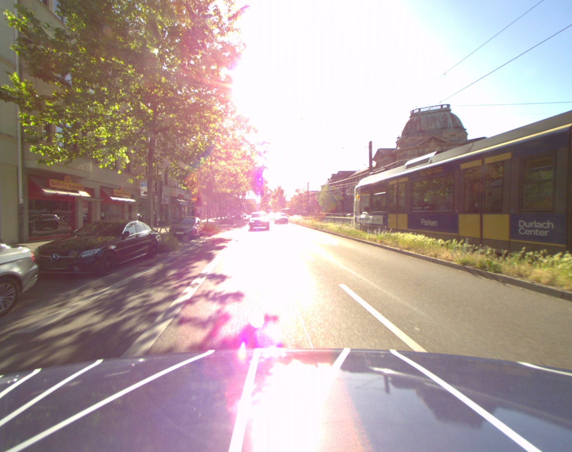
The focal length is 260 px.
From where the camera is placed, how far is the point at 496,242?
719cm

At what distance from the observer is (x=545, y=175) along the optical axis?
6086 mm

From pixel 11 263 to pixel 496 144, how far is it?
10932 mm

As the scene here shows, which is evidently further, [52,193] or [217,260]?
[52,193]

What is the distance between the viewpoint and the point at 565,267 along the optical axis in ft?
17.8

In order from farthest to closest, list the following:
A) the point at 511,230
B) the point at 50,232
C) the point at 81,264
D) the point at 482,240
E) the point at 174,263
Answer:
the point at 50,232
the point at 174,263
the point at 482,240
the point at 511,230
the point at 81,264

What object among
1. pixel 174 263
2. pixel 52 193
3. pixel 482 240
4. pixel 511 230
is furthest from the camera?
pixel 52 193

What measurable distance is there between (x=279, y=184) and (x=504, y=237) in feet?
209

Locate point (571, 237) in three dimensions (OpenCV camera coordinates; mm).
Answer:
(5322, 205, 5617)

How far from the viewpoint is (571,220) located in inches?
220

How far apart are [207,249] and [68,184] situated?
8980 millimetres

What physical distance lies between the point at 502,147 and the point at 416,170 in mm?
3516

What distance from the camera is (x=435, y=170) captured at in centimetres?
936

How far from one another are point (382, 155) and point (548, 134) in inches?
3024

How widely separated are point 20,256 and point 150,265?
14.9ft

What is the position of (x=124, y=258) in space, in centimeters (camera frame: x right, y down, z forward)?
(-488, 98, 743)

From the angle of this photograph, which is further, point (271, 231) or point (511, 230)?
point (271, 231)

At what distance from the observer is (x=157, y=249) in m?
9.89

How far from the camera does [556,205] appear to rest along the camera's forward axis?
5.90 metres

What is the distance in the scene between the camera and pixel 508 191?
32.1 ft

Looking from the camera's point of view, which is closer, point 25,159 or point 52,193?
point 25,159

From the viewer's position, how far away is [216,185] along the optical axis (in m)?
26.4

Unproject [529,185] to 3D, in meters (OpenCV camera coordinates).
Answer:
(5.23, -0.91, 6.35)
